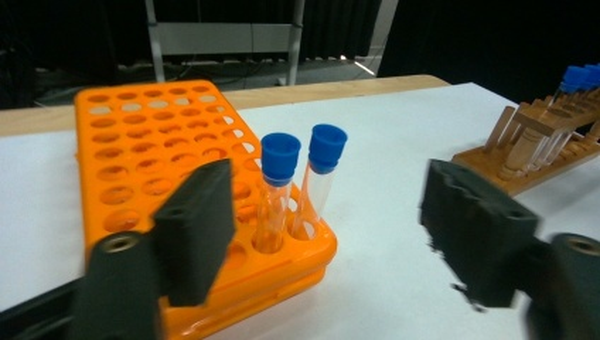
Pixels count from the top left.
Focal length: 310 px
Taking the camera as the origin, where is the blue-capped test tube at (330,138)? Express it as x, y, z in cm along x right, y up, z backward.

[1.3, 1.5, -13.7]

